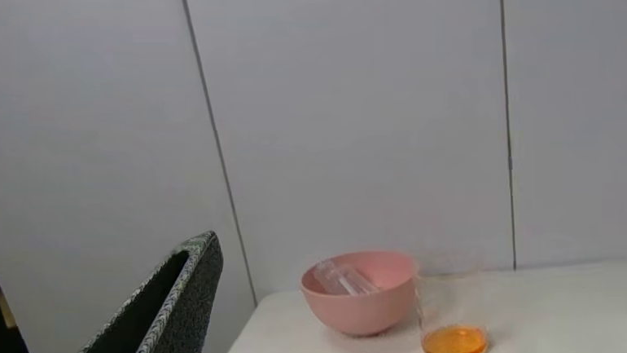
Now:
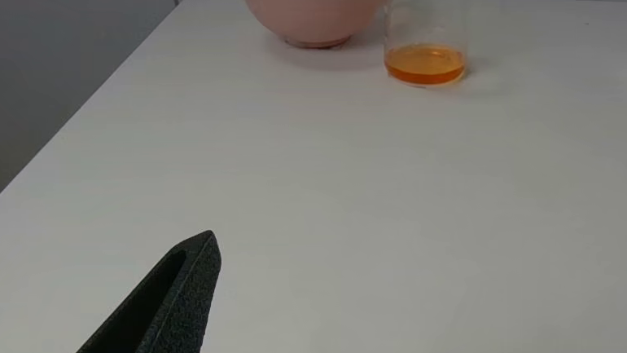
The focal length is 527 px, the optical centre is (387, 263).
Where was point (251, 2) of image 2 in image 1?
[315, 309]
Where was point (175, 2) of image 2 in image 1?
[255, 304]
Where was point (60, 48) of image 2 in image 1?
hidden
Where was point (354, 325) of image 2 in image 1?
out of view
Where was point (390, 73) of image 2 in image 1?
out of view
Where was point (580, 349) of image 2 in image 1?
out of view
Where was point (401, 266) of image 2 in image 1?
out of view
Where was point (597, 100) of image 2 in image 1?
out of view
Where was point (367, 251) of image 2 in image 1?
out of view
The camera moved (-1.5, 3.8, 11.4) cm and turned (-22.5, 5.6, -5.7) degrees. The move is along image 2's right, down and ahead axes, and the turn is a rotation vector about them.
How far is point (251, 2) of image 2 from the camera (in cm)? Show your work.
In image 1: (315, 309)
Lens distortion: small
Corrected for the turn = (315, 309) rotated by (22.5, -5.6, 5.7) degrees = (263, 85)
Parallax in y = 85 - 2 = 83 px
Pixels from centre = 85 - 263 = -178 px
Depth = (focal length * move down - pixels from centre * move ahead) / parallax = (527 * 3.8 - (-178) * 11.4) / 83 = (2002.6 - (-2029.2)) / 83 = 4031.8 / 83 = 48.6 cm
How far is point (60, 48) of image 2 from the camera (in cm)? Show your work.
In image 1: hidden, so can't triangulate
Depth by eye ~ 69.4 cm
